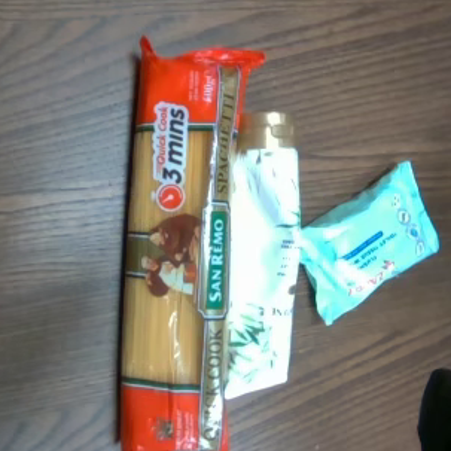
The breadth of the mint-green packet seen at (x=372, y=237) is about 69mm.
A string stretched from the spaghetti packet seen at (x=174, y=363) to the mint-green packet seen at (x=372, y=237) would measure 190mm.
Of the mint-green packet seen at (x=372, y=237) and the spaghetti packet seen at (x=174, y=363), the camera is closer to the spaghetti packet.
